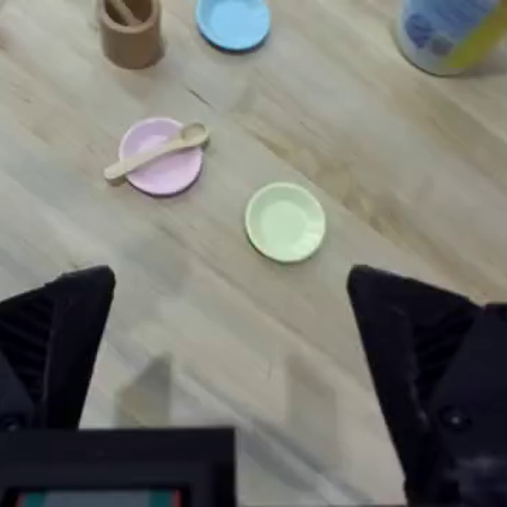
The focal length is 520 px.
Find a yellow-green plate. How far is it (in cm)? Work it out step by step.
Position in the image: (285, 223)
Endpoints: (244, 222), (326, 222)
Apparent size = 326 - 244 = 82 px
Real size: about 8.1 cm
Depth = focal length * real size / apparent size = 520 * 8.1 / 82 = 51.4 cm
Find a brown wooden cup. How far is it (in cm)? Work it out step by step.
Position in the image: (131, 33)
Endpoints: (100, 34), (161, 34)
Apparent size = 161 - 100 = 61 px
Real size: about 5.6 cm
Depth = focal length * real size / apparent size = 520 * 5.6 / 61 = 47.7 cm
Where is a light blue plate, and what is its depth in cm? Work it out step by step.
Position in the image: (233, 21)
Endpoints: (197, 26), (271, 26)
Apparent size = 271 - 197 = 74 px
Real size: about 7.7 cm
Depth = focal length * real size / apparent size = 520 * 7.7 / 74 = 54.1 cm
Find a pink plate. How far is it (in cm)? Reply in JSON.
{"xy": [175, 172], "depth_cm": 49.4}
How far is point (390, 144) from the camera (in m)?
0.545
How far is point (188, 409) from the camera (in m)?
0.452
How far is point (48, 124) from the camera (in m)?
0.495
